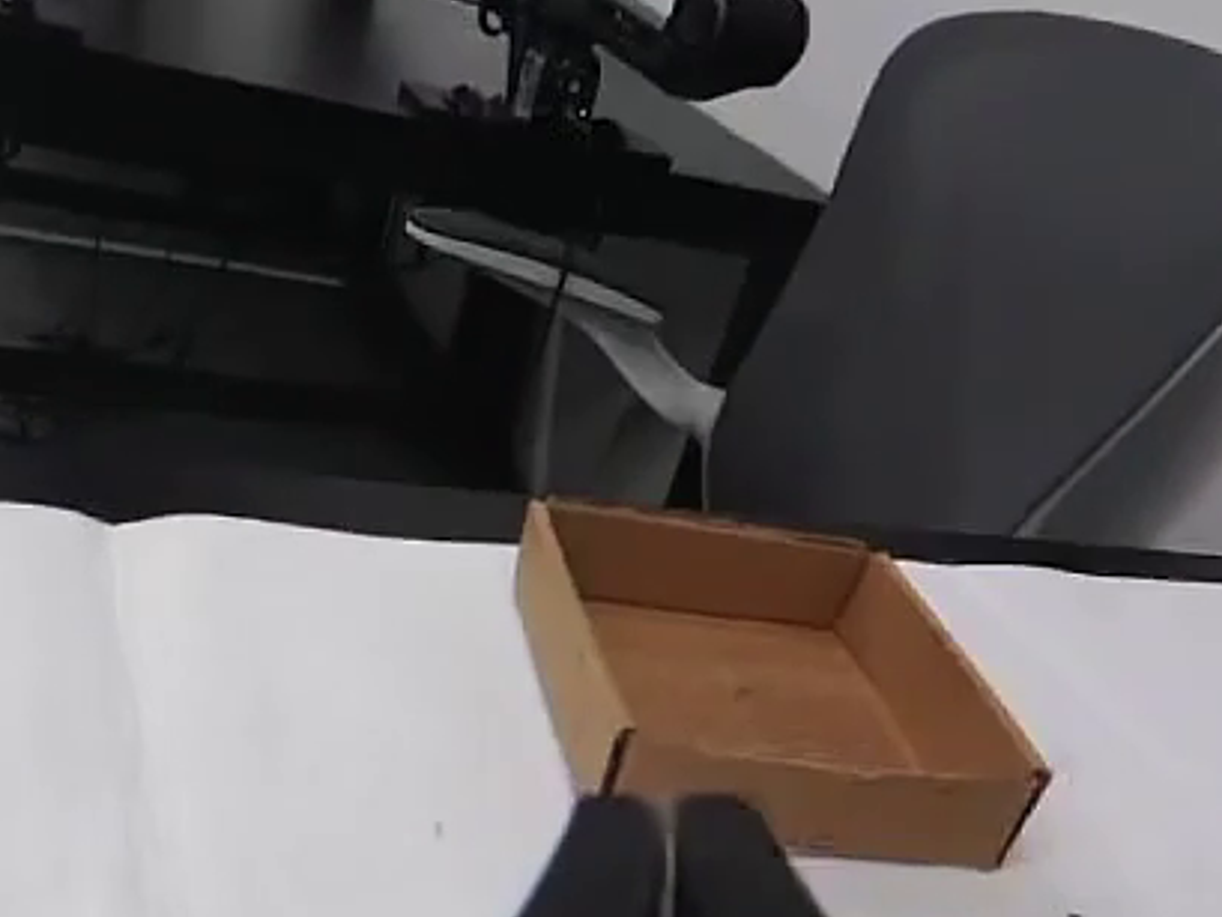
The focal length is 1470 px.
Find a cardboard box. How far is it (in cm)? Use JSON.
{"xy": [772, 667], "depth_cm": 56.7}
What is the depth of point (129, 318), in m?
2.542
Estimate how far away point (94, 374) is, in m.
2.264
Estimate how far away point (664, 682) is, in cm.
53.0
